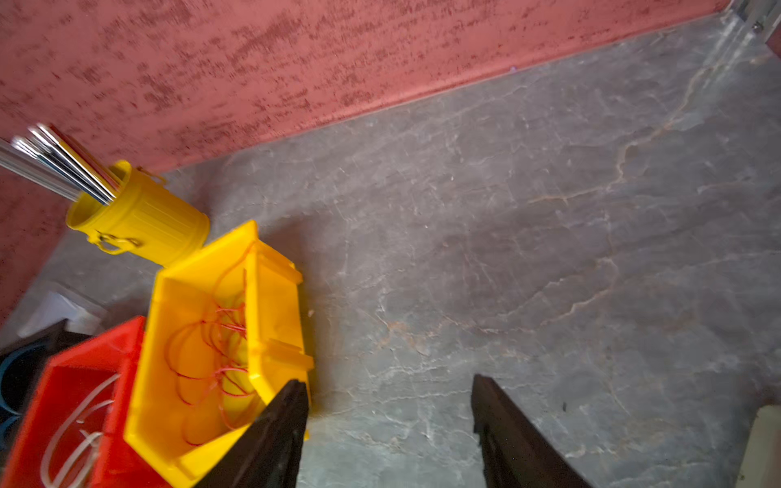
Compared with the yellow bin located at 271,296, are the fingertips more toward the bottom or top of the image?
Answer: bottom
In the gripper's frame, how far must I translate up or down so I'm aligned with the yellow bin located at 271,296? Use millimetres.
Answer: down by 67
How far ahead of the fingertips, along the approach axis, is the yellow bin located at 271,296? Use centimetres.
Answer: 13.7
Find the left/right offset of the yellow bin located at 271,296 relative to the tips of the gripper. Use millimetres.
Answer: left by 105
